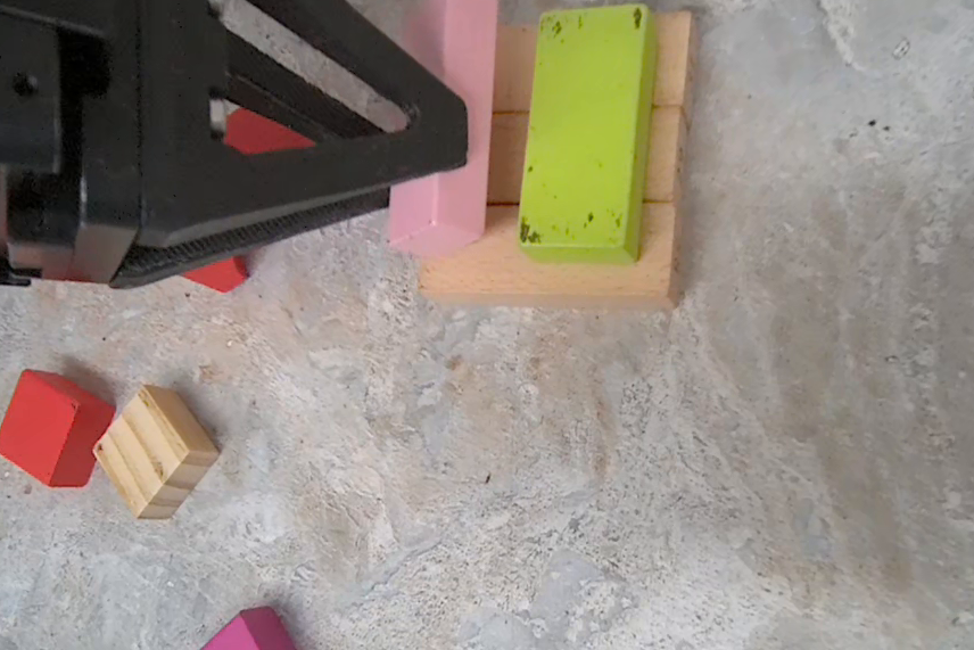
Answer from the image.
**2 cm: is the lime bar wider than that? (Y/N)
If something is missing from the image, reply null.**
Y

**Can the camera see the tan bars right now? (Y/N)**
Y

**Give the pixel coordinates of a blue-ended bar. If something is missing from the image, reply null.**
null

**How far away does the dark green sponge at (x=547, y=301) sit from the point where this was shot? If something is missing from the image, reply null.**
null

